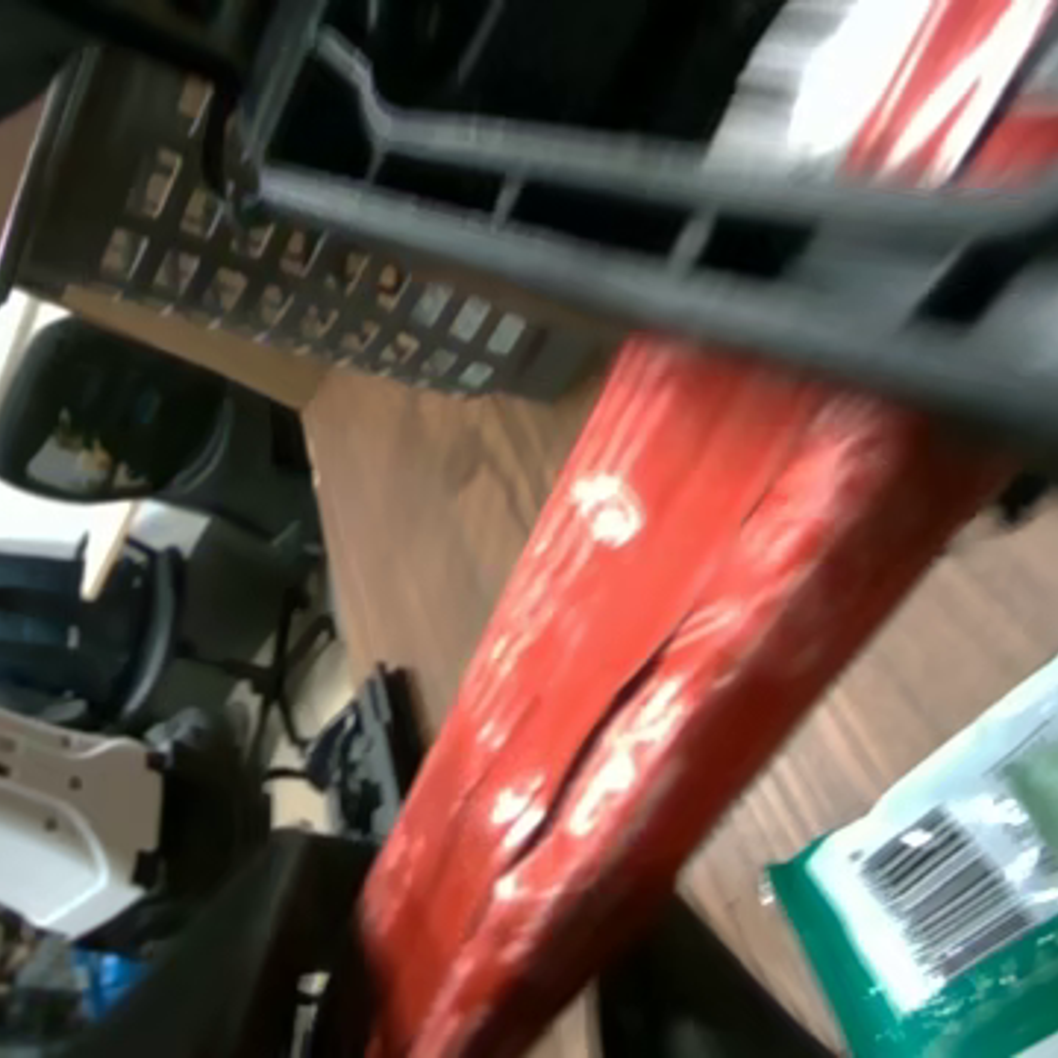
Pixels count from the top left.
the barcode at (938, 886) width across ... 0.03 m.
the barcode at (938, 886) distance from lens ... 0.25 m.
